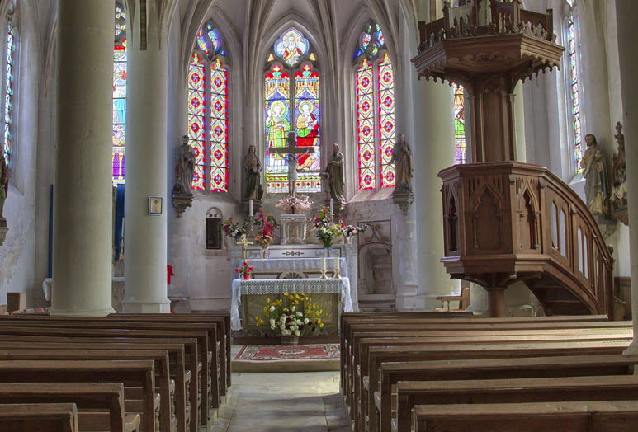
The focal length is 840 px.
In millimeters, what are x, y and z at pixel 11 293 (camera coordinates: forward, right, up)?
(17930, -6619, -1657)

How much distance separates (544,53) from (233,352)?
23.2ft

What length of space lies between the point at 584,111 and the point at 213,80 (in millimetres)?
10852

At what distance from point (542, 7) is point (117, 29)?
439 inches

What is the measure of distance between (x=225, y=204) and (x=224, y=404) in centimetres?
1513

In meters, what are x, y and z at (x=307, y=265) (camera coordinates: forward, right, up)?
(18.37, -0.26, -1.06)

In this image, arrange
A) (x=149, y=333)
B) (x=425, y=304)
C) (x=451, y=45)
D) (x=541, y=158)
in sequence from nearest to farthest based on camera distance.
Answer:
(x=149, y=333)
(x=451, y=45)
(x=425, y=304)
(x=541, y=158)

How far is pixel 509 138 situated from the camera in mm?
10180

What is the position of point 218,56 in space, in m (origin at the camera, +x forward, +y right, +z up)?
(24.13, -2.94, 4.66)

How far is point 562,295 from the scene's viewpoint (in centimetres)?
1102

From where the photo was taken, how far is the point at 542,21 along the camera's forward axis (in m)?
9.67

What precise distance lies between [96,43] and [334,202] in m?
12.3

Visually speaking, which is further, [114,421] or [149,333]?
[149,333]

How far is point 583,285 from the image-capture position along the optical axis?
9.93m

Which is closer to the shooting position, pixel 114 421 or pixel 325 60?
pixel 114 421

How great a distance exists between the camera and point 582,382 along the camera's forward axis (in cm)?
349

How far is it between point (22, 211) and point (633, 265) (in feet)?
58.6

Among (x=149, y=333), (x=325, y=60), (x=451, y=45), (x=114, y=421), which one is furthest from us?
(x=325, y=60)

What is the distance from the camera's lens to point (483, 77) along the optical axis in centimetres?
1017

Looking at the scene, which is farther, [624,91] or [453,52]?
[453,52]

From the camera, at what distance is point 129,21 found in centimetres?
1718

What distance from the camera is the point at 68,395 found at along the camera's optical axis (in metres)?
3.38

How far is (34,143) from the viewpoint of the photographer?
21.1 m
